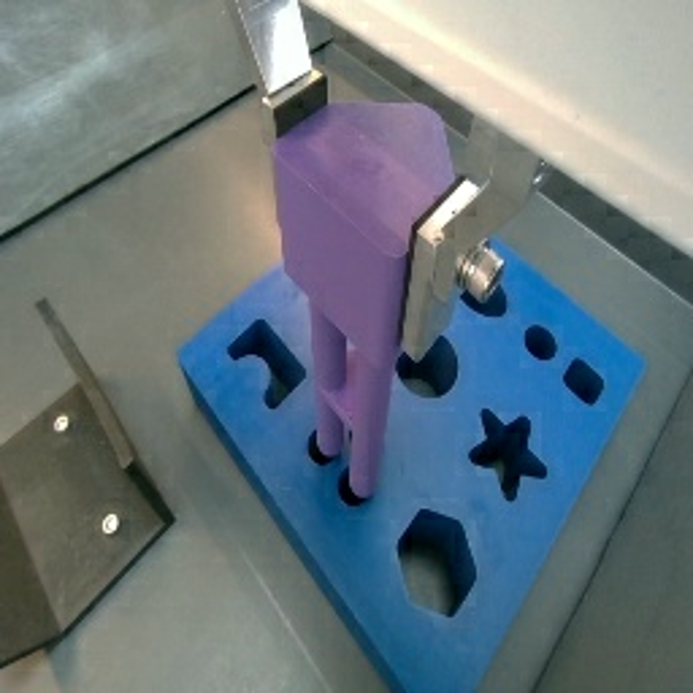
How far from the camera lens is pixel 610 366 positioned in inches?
11.16

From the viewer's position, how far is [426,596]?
0.864 ft

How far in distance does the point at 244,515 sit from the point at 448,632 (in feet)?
0.47

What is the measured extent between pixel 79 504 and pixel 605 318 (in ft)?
1.39

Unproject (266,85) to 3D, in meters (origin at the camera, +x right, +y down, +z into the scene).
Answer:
(-0.022, -0.060, 0.129)

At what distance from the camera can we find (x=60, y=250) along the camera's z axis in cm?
39.3

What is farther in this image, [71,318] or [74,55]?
[74,55]

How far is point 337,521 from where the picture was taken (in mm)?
236

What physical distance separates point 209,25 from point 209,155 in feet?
0.41

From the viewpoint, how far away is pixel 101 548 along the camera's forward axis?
0.27 meters

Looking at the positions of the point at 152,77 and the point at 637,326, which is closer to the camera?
the point at 637,326

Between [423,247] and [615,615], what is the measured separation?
0.24 meters

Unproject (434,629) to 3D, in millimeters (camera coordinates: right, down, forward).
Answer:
(49, 108, 213)

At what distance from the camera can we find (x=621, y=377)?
11.03 inches

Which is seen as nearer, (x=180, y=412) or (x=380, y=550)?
(x=380, y=550)

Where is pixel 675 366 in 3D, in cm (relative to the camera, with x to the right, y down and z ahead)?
(27.5, 1.3, 34.2)

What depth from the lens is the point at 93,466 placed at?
293mm

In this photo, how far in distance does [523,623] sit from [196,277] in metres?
0.32

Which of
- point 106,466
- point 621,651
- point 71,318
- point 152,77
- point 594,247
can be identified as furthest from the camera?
point 152,77

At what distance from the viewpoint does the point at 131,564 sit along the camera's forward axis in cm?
26.9

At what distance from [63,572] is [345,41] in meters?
0.54

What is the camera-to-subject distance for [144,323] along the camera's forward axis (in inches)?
14.06

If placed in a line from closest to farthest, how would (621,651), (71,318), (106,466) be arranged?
(621,651), (106,466), (71,318)
